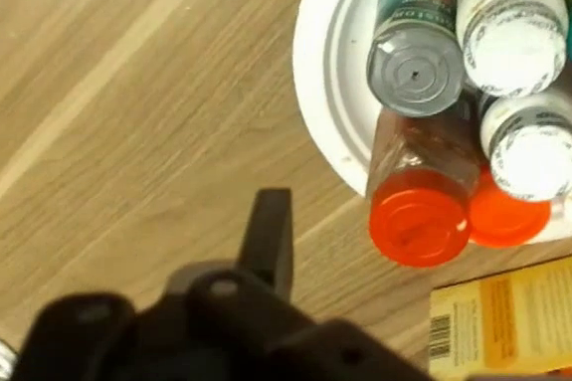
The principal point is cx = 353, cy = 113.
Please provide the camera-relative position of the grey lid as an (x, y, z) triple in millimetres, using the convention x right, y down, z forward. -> (28, -22, 311)
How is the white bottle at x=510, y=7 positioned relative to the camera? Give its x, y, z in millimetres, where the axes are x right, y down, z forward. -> (62, -42, 288)
